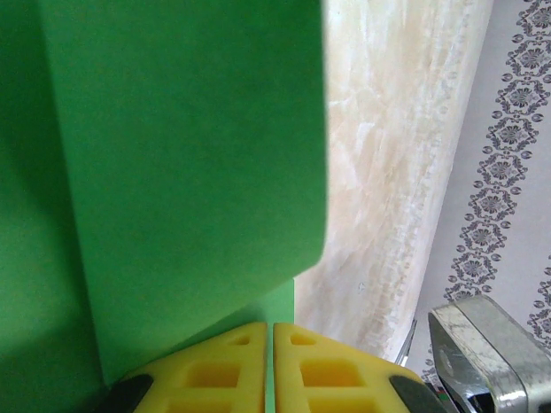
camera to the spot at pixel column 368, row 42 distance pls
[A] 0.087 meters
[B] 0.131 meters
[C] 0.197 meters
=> [B]
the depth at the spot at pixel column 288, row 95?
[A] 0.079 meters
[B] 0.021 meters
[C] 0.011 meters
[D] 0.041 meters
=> [A]
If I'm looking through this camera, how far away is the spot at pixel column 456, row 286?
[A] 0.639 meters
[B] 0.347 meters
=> [A]
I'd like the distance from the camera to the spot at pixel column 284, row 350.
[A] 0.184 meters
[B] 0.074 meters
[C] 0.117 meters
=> [B]
